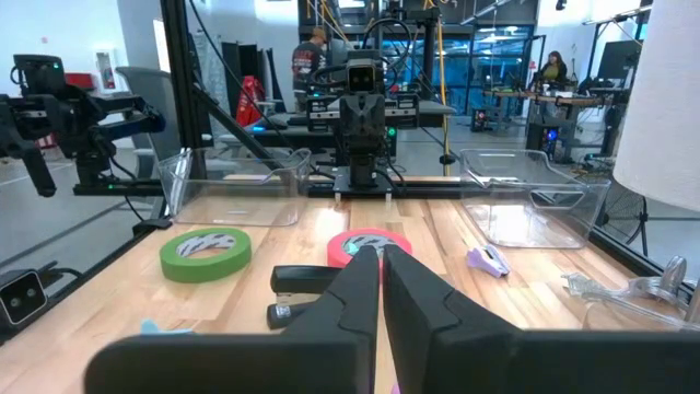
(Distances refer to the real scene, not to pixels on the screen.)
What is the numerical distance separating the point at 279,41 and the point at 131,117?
4933mm

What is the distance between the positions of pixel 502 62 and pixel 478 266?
20.086ft

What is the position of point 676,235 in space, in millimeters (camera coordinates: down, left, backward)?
(275, -2451, -2610)

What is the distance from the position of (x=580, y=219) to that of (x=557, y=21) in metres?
6.082

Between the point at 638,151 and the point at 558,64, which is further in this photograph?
the point at 558,64

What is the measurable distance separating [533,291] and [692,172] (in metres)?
0.247

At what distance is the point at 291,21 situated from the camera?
5.168 m

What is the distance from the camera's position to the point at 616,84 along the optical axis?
4281mm

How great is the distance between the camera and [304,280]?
371mm

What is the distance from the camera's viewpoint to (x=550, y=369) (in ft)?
0.117

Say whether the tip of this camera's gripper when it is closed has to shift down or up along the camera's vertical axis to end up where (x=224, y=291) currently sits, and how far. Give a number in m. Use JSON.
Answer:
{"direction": "down", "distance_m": 0.096}

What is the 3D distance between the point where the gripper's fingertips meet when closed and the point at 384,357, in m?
0.259

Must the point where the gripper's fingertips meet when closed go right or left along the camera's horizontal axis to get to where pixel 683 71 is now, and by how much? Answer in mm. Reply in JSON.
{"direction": "right", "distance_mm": 202}

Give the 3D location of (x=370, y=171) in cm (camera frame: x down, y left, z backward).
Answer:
(-5.9, -4.9, -76.2)

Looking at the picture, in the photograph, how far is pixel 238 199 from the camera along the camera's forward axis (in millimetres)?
670

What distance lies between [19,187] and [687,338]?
4961mm

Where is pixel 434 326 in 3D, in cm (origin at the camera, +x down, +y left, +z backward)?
(2.2, -1.5, -6.0)

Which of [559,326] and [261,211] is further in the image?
[261,211]

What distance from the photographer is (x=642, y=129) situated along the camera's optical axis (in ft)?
0.843

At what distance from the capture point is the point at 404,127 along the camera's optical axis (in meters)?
0.599

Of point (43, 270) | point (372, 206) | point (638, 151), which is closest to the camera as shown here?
point (638, 151)

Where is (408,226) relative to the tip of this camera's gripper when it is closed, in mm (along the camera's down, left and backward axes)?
(30, -98, -519)

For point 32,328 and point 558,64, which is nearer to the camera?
point 32,328

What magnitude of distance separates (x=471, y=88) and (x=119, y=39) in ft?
17.428

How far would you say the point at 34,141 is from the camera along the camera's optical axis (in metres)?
0.656

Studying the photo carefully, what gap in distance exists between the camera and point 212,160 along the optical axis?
0.779 metres

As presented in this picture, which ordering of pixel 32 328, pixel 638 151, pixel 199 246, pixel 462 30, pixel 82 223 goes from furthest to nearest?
pixel 462 30 > pixel 82 223 > pixel 199 246 > pixel 32 328 > pixel 638 151
